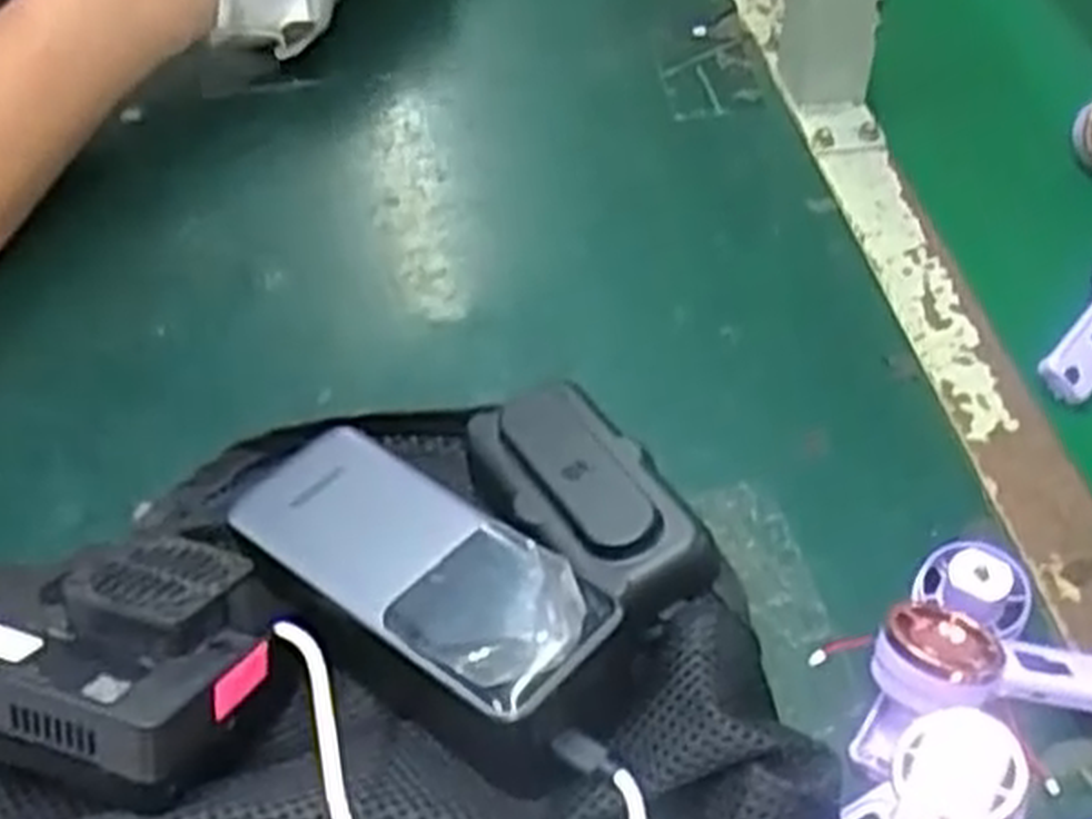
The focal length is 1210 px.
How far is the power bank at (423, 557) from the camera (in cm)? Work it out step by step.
Edge pixels: (278, 464), (571, 673)
Real span ≈ 11.1 cm
Span in the image = √((571 − 278)² + (673 − 464)²) = 360 px
Distance = focal length × real span / span in the image = 1210 × 11.1 / 360 = 37.3 cm
